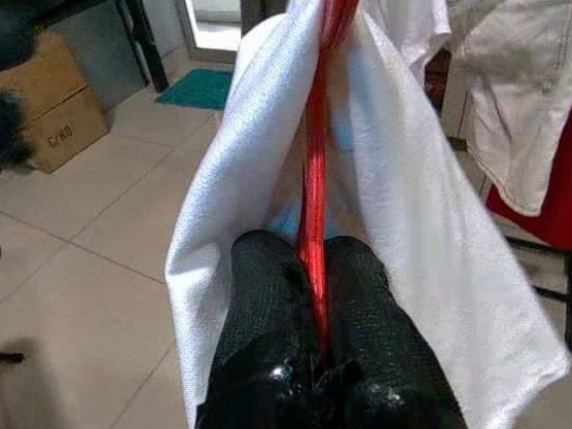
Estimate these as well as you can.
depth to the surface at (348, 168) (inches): 3.9
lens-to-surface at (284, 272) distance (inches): 2.9
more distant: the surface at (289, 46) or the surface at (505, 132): surface at (505, 132)
